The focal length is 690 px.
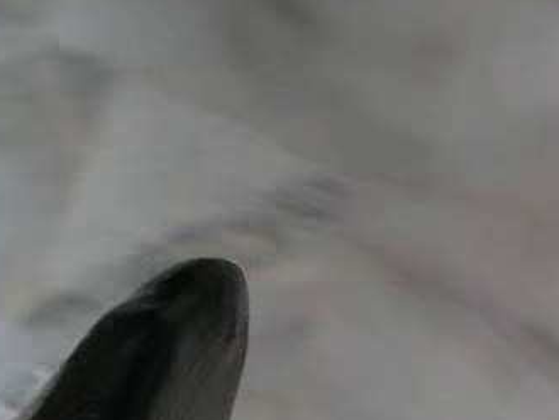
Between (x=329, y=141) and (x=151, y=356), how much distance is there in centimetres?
78.5

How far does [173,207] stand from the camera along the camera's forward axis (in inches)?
33.79

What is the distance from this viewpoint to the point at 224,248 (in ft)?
2.728

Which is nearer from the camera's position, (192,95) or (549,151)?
(549,151)

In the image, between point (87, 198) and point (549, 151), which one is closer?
point (549, 151)

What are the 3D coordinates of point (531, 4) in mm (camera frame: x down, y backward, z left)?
(-262, -844, -317)

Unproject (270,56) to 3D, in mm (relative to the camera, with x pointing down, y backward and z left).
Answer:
(-195, -894, 10)

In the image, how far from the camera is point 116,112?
0.913 meters

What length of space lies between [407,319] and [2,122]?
575 millimetres

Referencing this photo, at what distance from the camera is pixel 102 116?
916mm

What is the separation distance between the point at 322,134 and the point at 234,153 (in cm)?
11.0

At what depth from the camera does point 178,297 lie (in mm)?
78

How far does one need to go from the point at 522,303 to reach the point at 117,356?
0.746m

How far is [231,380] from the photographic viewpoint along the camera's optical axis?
0.316 ft

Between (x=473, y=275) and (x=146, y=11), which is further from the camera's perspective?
(x=146, y=11)

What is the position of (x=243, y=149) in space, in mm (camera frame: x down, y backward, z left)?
(-73, -862, 43)

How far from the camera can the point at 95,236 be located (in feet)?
2.852

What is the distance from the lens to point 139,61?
930mm

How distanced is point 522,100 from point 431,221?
0.621 ft

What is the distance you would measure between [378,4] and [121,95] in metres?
0.349

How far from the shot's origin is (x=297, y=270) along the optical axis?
31.83 inches
